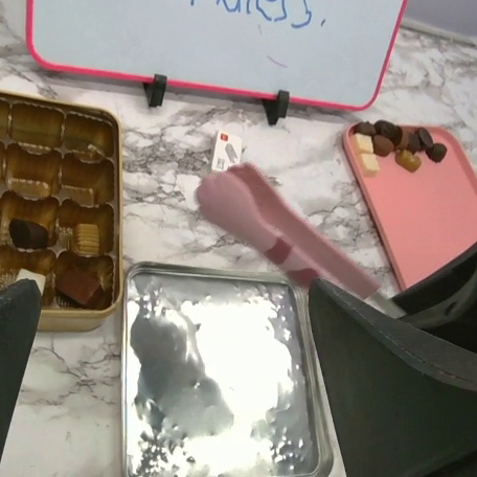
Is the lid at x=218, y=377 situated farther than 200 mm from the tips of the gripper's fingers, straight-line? yes
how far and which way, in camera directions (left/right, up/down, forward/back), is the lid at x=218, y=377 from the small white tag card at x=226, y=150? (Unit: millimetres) 13 left; 212 down; 91 back
